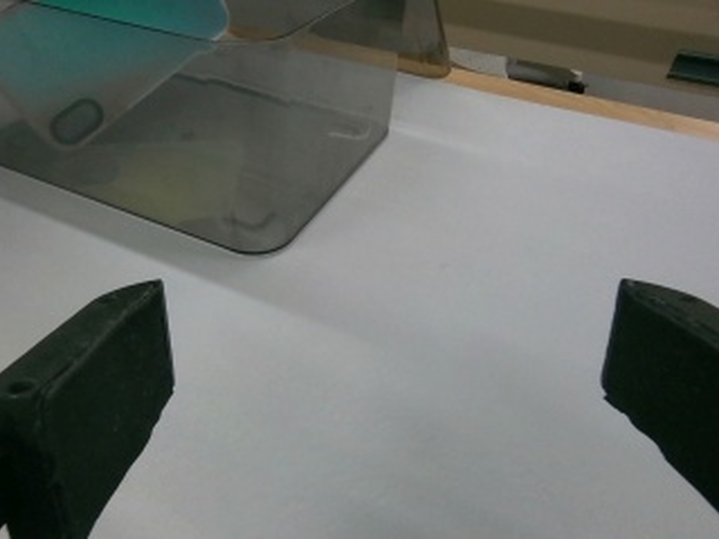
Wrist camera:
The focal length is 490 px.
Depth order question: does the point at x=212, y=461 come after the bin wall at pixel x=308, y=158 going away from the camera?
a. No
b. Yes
a
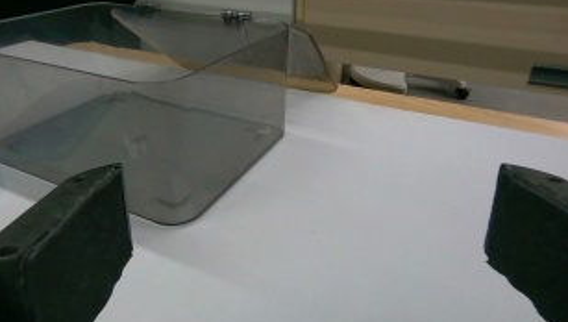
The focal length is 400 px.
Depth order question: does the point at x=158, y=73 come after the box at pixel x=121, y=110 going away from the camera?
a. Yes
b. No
a
